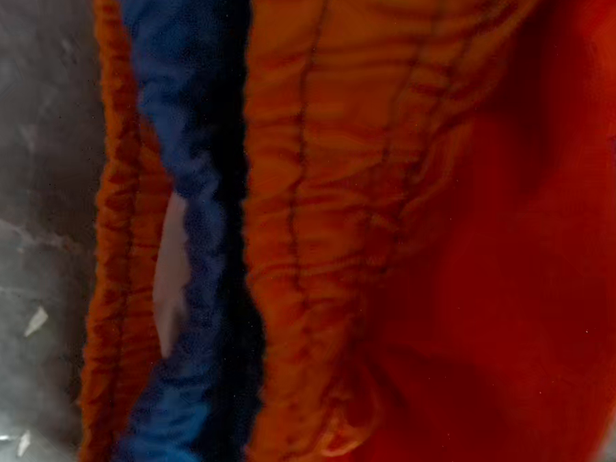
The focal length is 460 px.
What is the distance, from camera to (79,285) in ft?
0.295

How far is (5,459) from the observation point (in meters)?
0.087

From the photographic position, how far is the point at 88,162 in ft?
0.281

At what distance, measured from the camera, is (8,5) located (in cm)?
7.0

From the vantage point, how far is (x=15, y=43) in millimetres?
72

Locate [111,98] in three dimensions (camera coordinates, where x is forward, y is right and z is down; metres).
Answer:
(0.082, -0.036, -0.023)

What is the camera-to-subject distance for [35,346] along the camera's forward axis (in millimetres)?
86

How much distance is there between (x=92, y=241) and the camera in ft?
0.296

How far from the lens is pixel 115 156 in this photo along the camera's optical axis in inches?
3.30

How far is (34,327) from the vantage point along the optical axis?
0.085 metres

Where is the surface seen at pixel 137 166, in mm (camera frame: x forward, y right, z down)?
(85, -33, -12)

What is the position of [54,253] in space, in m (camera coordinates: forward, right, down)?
(0.085, -0.051, 0.004)
